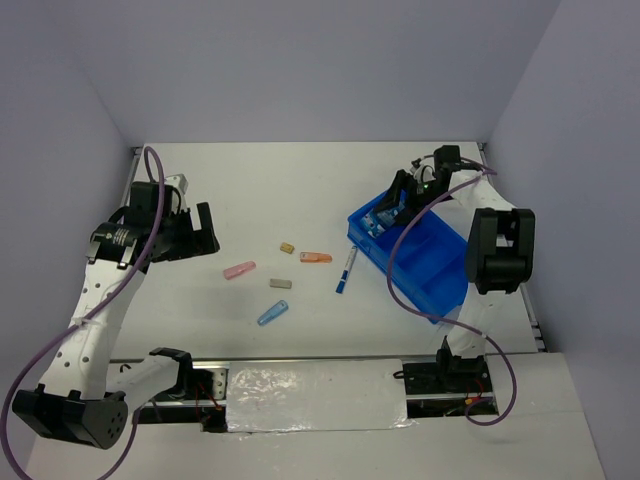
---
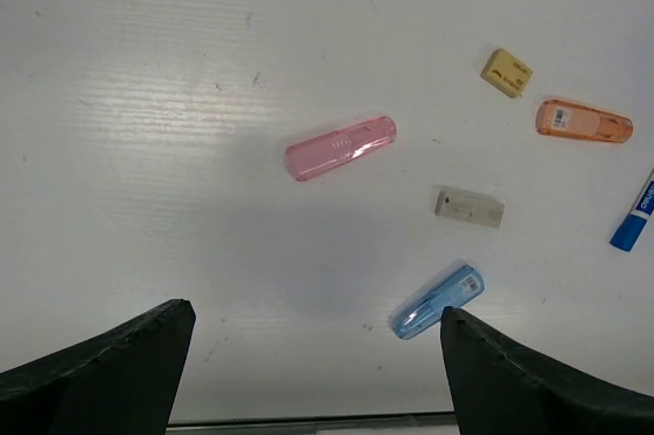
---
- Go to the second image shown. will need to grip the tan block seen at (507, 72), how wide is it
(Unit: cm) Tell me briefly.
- Best guess: 2.4 cm.
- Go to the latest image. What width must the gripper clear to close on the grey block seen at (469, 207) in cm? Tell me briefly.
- Around 2.3 cm across.
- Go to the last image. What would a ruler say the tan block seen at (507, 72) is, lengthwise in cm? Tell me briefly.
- Somewhere around 3.5 cm.
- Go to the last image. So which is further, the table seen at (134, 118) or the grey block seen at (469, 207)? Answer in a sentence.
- The grey block is the farther one.
